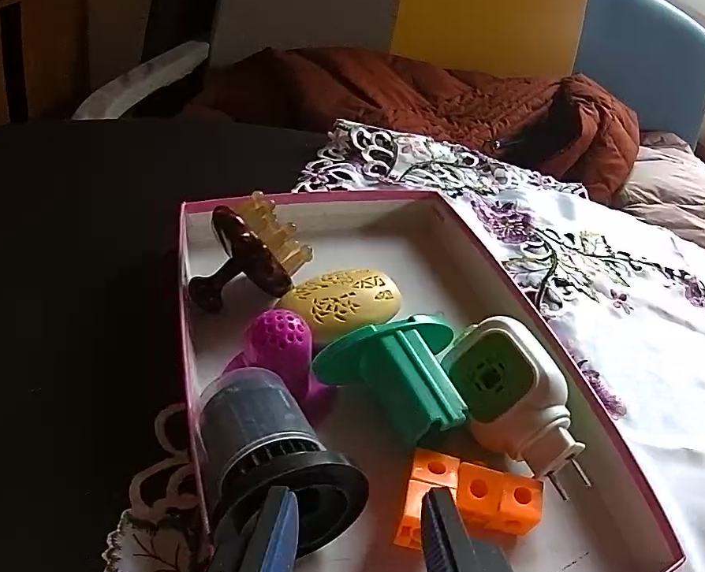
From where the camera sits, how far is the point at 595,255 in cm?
41.2

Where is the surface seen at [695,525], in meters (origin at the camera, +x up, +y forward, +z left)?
(-0.126, 0.199, -0.198)

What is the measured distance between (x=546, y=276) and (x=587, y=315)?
4.8cm

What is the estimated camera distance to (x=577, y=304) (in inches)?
13.22

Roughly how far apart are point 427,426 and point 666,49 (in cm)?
113.2

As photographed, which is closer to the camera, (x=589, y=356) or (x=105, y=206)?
(x=589, y=356)

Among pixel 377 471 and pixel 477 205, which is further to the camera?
pixel 477 205

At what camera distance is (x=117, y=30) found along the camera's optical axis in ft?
3.83

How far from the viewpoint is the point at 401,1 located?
34.35 inches

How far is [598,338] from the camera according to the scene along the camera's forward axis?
31.0 cm

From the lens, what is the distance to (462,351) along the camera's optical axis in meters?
0.22

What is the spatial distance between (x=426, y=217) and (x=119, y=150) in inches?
12.42

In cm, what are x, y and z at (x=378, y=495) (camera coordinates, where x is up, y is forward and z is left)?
(-9.0, 19.6, -1.1)

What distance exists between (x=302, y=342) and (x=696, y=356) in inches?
13.19

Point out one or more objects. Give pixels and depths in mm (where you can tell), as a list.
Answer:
- brown jacket (448,97): 787 mm
- brown comb (251,247): 245 mm
- black cylinder (274,443): 158 mm
- colour-blocked headboard (488,3): 855 mm
- pink-rimmed white box (527,310)
- flowered cloth (684,389): 292 mm

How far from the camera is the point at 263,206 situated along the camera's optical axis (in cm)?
26.2

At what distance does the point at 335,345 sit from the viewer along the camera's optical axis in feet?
0.73
